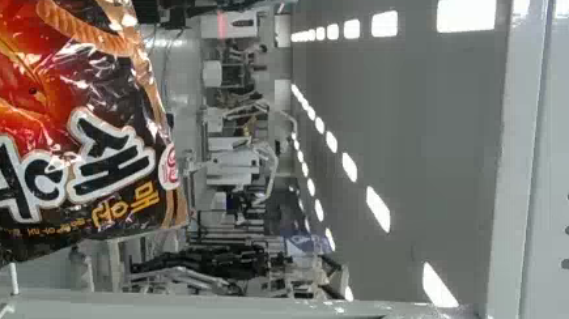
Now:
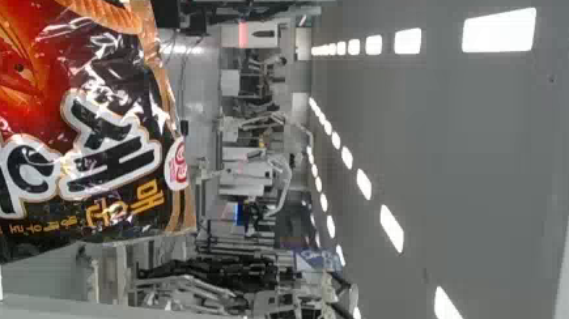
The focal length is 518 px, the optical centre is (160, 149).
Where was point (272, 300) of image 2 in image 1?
[265, 285]
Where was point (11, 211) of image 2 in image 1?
[28, 216]
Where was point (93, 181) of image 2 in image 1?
[97, 185]
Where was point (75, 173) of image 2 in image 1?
[80, 178]
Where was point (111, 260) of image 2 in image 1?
[105, 257]
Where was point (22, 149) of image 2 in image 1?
[37, 163]
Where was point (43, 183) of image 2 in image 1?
[55, 190]
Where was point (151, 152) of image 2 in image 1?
[146, 158]
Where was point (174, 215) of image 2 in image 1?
[169, 212]
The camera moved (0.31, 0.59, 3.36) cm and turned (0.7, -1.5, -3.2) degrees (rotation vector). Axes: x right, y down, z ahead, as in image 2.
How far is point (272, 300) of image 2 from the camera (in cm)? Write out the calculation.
Same point in image 1: (265, 285)
Lens distortion: small
Corrected for the turn = (265, 285) rotated by (-0.7, 1.5, 3.2) degrees = (272, 299)
Parallax in y = 299 - 300 = -1 px, too small to triangulate
Estimated depth ~ 313.5 cm
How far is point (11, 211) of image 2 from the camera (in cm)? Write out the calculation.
Same point in image 1: (28, 216)
Lens distortion: small
Corrected for the turn = (28, 216) rotated by (-0.7, 1.5, 3.2) degrees = (38, 215)
Parallax in x = 38 - 11 = 27 px
Pixels from centre = 38 - 160 = -122 px
Depth = (focal length * move right - pixels from centre * move ahead) / parallax = (518 * 0.31 - (-122) * 3.36) / 27 = (160.58 - (-409.92)) / 27 = 570.5 / 27 = 21.1 cm
